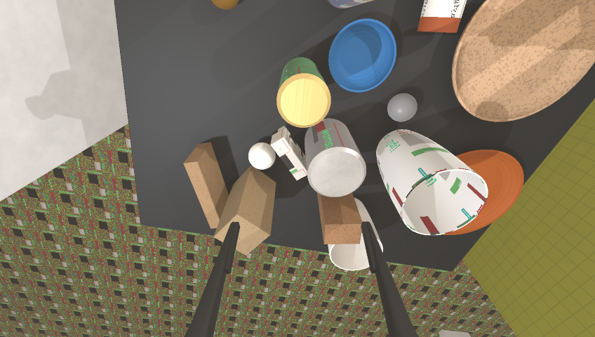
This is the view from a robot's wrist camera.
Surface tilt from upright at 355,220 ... 1 deg
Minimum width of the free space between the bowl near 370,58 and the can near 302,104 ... 13 millimetres
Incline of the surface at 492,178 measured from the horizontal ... 0 deg
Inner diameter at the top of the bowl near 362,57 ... 82 millimetres
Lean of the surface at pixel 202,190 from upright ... 90 deg
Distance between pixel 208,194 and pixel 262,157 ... 99 millimetres
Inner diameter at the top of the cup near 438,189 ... 93 millimetres
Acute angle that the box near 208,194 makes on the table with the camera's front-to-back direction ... 6 deg
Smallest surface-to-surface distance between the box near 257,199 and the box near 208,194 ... 14 millimetres
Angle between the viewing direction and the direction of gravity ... 30 deg
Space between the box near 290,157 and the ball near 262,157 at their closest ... 9 millimetres
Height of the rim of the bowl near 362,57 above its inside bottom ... 21 millimetres
